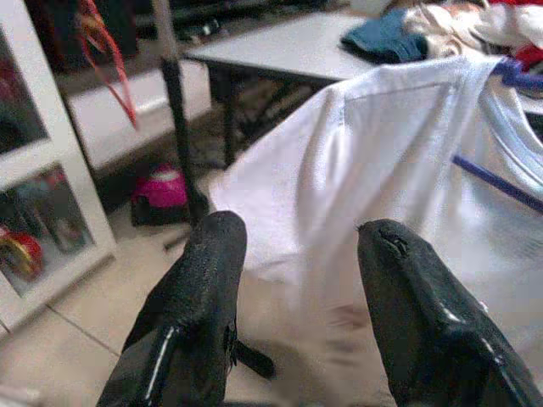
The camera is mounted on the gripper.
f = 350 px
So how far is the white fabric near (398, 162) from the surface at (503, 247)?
Close to 10.7 centimeters.

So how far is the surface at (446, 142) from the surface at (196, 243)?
Close to 24.1 centimeters.

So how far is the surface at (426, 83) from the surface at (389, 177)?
Close to 7.7 centimeters.

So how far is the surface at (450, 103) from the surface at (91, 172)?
Close to 103.0 centimeters.

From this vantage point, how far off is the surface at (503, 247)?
I'd estimate 27.2 centimeters.

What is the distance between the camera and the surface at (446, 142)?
Somewhere near 25.8 centimeters.

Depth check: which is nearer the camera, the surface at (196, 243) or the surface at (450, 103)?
It's the surface at (196, 243).

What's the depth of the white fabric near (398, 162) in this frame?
The depth is 27.8 centimeters.

